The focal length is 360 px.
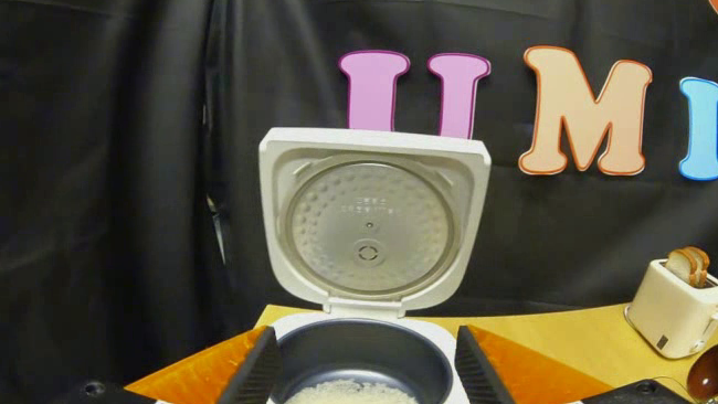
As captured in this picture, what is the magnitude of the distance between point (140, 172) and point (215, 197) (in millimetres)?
188

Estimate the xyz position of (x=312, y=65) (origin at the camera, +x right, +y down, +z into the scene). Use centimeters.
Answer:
(-9.7, -31.0, 65.8)

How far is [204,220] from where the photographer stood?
0.690 meters

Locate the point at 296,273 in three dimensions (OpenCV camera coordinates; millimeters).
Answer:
(-72, 93, 394)

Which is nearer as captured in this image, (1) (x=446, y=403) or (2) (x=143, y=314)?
(1) (x=446, y=403)

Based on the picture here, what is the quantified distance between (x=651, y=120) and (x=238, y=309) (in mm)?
1063

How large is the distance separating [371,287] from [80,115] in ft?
1.584

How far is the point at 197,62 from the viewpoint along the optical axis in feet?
1.911

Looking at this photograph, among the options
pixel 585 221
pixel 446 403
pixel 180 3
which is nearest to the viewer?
pixel 446 403

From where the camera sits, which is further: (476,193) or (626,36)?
(626,36)

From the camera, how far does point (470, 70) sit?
24.00 inches

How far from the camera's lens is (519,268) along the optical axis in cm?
72.3

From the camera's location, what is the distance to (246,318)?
0.758 m

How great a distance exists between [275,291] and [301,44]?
0.595m

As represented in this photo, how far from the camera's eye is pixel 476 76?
2.007 feet

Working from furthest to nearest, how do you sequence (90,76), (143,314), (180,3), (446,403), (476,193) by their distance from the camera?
1. (143,314)
2. (180,3)
3. (90,76)
4. (476,193)
5. (446,403)

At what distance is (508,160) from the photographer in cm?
65.7

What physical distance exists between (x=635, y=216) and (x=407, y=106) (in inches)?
23.87

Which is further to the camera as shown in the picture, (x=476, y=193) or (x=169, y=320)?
(x=169, y=320)

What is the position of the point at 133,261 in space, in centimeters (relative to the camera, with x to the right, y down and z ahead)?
(-42.1, 13.2, 55.6)

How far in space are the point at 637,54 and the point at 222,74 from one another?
35.10 inches

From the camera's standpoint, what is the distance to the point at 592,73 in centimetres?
56.1

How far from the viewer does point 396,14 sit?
1.990 feet
